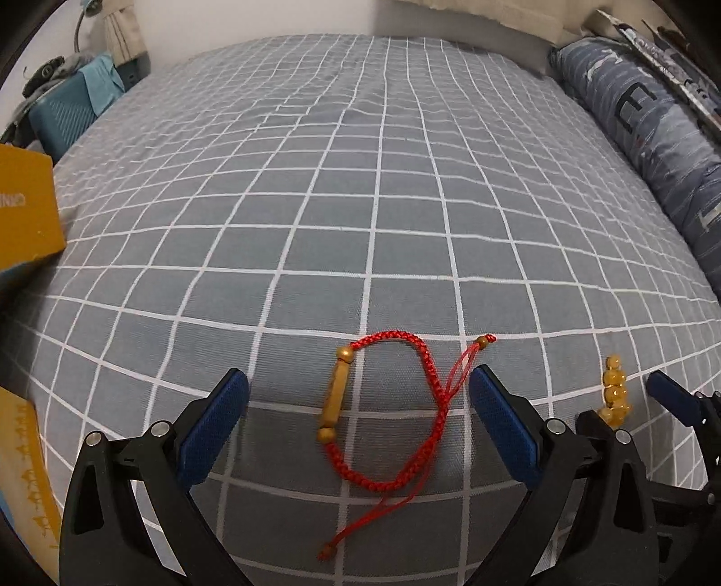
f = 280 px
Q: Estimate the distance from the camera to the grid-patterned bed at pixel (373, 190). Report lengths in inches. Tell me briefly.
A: I'd say 7.8 in.
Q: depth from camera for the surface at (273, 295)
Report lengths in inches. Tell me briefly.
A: The camera is 5.6 in from the surface at (273, 295).
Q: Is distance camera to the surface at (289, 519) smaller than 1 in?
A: no
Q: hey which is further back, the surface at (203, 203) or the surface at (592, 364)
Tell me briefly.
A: I think the surface at (203, 203).
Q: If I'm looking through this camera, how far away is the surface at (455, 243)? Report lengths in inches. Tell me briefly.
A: Estimated at 6.6 in.
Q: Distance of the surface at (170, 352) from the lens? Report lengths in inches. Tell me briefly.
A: 4.7 in or so.
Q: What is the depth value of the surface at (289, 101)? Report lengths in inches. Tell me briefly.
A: Close to 12.8 in.
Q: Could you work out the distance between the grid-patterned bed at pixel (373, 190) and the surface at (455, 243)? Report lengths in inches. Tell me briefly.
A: I get 2.9 in.
